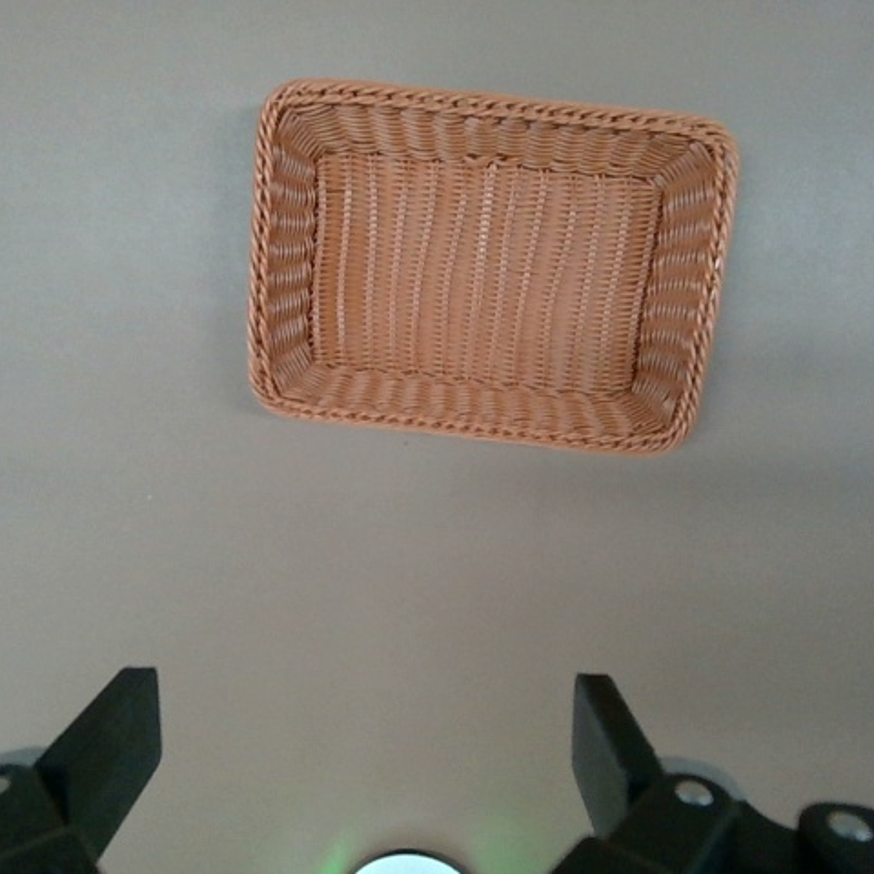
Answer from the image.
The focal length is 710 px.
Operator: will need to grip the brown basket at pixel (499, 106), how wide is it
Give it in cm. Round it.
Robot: 25 cm
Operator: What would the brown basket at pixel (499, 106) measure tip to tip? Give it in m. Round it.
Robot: 0.34 m
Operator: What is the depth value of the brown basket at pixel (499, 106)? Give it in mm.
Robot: 494 mm
